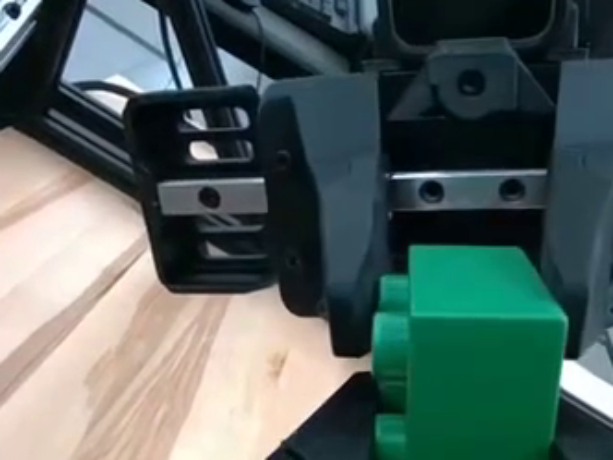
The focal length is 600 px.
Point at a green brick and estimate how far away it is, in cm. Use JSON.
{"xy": [469, 431], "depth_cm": 7.6}
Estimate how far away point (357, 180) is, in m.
0.120
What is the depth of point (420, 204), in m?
0.155
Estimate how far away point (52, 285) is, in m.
0.392
